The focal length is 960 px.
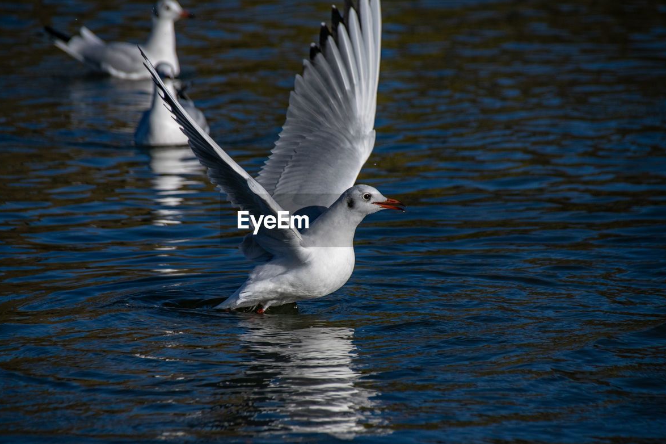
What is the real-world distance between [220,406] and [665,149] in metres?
7.39

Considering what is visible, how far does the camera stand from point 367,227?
9.13 m

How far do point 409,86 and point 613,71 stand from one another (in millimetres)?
3182

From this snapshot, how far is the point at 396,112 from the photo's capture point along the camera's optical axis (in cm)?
1284

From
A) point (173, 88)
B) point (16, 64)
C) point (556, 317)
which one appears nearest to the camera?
point (556, 317)

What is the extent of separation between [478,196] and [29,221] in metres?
4.38

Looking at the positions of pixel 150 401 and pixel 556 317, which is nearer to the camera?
pixel 150 401

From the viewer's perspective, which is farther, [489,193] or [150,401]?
[489,193]

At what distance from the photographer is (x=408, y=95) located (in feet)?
44.8

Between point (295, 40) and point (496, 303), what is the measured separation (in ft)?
35.2

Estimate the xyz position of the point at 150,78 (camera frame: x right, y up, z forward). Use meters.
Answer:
(-3.05, 2.38, 15.88)

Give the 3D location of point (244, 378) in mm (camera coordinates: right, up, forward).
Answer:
(-521, -927, 5644)

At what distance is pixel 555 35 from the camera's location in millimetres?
17010

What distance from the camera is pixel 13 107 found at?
42.7 ft

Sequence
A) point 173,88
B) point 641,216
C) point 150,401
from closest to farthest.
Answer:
point 150,401 → point 641,216 → point 173,88

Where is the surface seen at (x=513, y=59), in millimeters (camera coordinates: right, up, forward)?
(2888, 2597, 15319)

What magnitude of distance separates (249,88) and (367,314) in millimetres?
7947

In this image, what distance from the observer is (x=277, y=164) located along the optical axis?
7470mm

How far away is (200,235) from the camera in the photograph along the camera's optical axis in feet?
28.4

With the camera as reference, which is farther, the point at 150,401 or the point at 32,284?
the point at 32,284

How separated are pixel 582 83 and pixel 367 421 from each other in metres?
10.0

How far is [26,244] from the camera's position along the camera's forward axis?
8.28 metres

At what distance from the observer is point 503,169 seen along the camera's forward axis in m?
10.5
